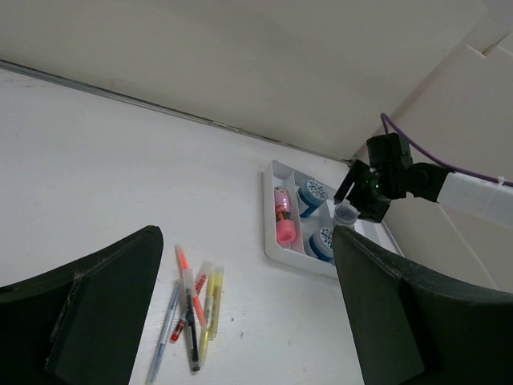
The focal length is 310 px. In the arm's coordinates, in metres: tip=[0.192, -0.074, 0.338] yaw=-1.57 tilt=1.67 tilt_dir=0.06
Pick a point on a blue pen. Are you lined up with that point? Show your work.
Blue pen: pixel (173, 304)
Spot straight below the gripper: below the picture
Offset right in the picture ≈ 0.051 m
Offset up in the picture ≈ 0.120 m
Picture right, in the arm's axes = (cos(yaw), sin(yaw)) = (cos(-1.57), sin(-1.57)) = (0.001, -1.000)
Picture up, in the arm's axes = (-sin(yaw), cos(yaw)) = (1.000, 0.001)
Move = offset right × picture right + offset up × picture up = 0.051 × (0.001, -1.000) + 0.120 × (1.000, 0.001) = (0.120, -0.051) m
New position = tip + move = (0.192, -0.074) + (0.120, -0.051) = (0.312, -0.125) m
Distance to move = √(0.120² + (-0.051)²) = 0.130 m
Lined up (within 0.02 m)? 0.130 ≥ 0.02, so no
